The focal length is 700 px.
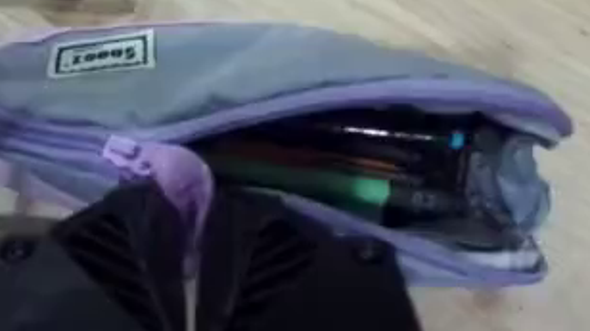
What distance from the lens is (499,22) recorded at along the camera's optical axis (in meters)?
0.319

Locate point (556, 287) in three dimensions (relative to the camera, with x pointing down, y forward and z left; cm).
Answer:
(5.4, 33.2, -11.3)

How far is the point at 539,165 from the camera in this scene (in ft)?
1.069

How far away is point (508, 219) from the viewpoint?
0.927 feet

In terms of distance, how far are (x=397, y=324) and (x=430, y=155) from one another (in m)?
0.157

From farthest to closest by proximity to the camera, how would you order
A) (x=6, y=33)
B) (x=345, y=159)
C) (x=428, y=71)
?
1. (x=6, y=33)
2. (x=345, y=159)
3. (x=428, y=71)

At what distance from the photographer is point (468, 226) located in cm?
28.1

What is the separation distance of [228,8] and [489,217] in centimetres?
13.8

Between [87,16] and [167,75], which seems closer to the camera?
[167,75]

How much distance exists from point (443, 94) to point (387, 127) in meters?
0.050

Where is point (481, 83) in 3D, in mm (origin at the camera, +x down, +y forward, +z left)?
(-25, 223, -56)

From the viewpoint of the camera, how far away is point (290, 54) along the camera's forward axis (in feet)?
0.774

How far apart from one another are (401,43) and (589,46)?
8.0 centimetres

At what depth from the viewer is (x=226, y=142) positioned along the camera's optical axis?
24.8 cm

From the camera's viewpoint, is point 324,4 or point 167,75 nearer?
point 167,75

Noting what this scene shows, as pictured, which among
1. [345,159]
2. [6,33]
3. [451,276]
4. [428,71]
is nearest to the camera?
[428,71]

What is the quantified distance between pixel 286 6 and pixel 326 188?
0.092 meters

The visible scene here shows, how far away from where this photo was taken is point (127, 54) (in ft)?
0.809

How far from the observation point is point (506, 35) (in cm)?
32.0

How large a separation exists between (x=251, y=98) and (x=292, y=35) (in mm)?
38

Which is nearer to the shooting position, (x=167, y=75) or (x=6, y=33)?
(x=167, y=75)

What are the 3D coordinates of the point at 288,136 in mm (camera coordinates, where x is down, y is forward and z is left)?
(-11, 258, 3)

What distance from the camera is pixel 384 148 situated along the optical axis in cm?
27.3
